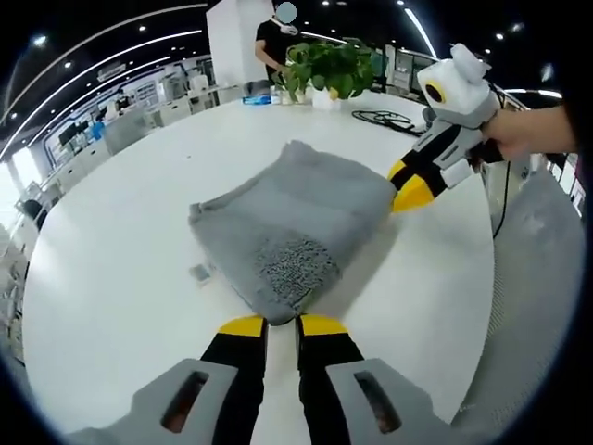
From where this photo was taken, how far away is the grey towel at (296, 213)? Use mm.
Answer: 170 mm.
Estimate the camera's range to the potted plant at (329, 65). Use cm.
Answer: 46.2 cm.
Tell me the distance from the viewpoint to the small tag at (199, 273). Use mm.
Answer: 181 mm.
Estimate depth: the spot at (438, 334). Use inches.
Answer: 4.7 in.
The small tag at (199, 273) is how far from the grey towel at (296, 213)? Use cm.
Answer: 11.4 cm.
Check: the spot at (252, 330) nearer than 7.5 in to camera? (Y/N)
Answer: Y.
